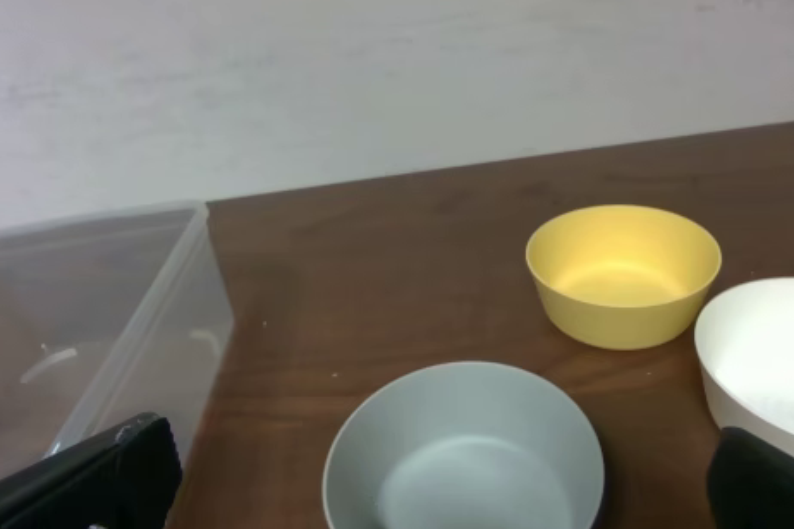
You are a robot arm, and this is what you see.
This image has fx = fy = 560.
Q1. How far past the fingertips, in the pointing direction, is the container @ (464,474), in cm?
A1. It's 14.1 cm.

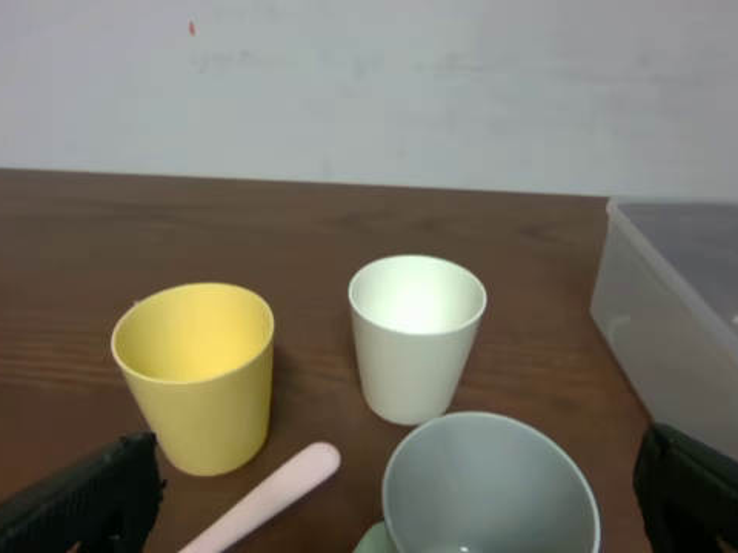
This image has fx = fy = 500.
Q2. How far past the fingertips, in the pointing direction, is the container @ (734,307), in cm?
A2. It's 29.2 cm.

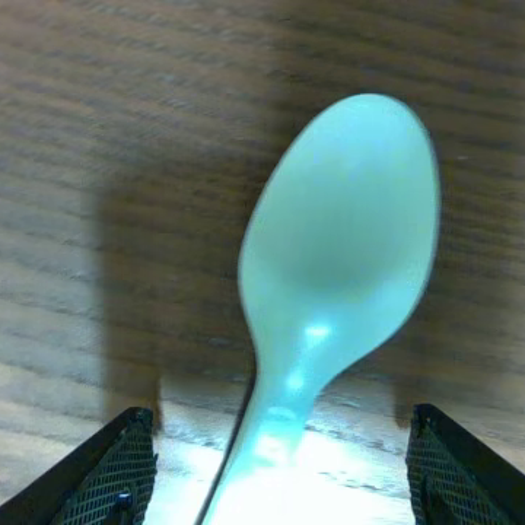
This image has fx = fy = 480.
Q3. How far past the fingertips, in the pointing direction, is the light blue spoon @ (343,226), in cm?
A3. It's 0.9 cm.

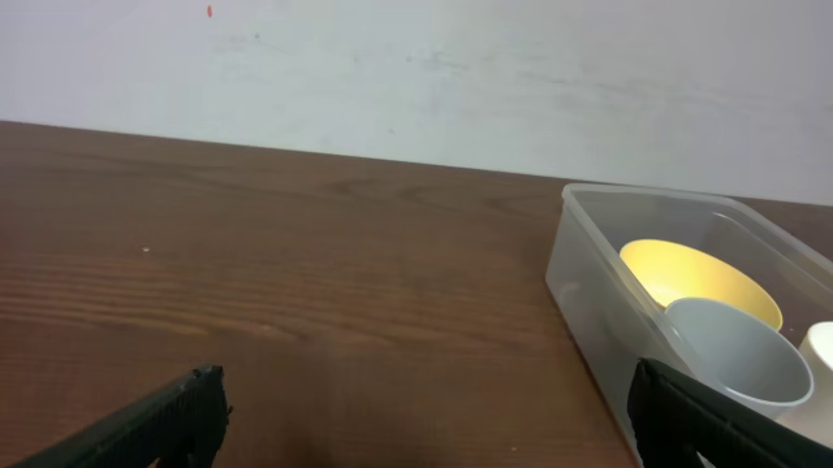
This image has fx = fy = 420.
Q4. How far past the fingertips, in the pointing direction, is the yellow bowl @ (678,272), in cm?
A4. It's 24.3 cm.

